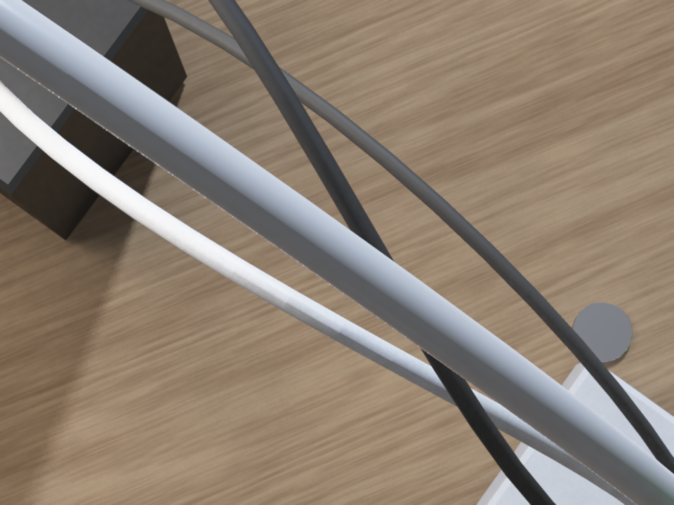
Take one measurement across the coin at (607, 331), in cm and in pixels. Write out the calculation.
Physical size ≈ 2.0 cm
Opposite edges: (586, 306), (625, 351)
Size in the image = sqrt((625 - 586)^2 + (351 - 306)^2) = 60 px
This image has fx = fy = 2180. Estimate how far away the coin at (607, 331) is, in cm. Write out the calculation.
Depth = focal length * physical size / size in the image = 2180 * 2.0 / 60 = 72.7 cm
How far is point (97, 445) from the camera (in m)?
0.731
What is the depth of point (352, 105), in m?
0.742
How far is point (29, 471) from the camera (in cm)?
73.0
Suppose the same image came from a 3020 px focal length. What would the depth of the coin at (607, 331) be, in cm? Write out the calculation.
Depth = focal length * physical size / size in the image = 3020 * 2.0 / 60 = 100.7 cm
